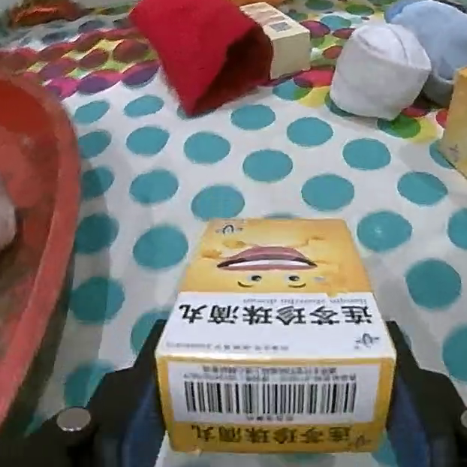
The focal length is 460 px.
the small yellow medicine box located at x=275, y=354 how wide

That'd be about 5.1 centimetres.

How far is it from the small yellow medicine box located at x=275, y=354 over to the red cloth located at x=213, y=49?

About 18.8 centimetres, straight-line.

